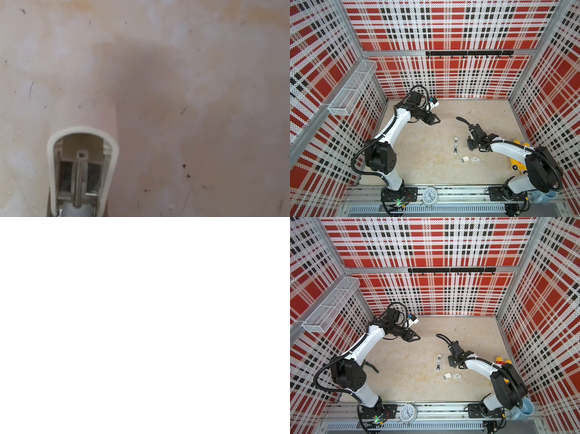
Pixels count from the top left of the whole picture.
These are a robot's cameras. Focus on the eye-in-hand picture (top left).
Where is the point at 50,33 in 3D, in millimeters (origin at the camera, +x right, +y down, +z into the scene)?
(-50, -38, 134)

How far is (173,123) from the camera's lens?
0.484 feet

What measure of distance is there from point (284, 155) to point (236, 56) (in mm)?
54

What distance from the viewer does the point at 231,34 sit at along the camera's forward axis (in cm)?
15.9

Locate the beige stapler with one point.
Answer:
(81,162)

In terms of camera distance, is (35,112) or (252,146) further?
(252,146)

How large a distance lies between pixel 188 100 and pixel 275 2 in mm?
65

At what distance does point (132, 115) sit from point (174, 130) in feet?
0.07

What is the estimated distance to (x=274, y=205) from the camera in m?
0.16

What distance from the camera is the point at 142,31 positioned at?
0.15m

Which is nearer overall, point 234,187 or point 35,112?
point 35,112

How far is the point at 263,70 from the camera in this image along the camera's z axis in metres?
0.16

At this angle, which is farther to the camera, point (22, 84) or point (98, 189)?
point (22, 84)

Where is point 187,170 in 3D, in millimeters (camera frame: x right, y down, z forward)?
(20, 31, 147)

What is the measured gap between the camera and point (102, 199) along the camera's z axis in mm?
100

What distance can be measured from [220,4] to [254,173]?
8.4 cm

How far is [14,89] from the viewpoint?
0.415 ft

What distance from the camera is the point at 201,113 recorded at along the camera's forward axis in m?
0.15
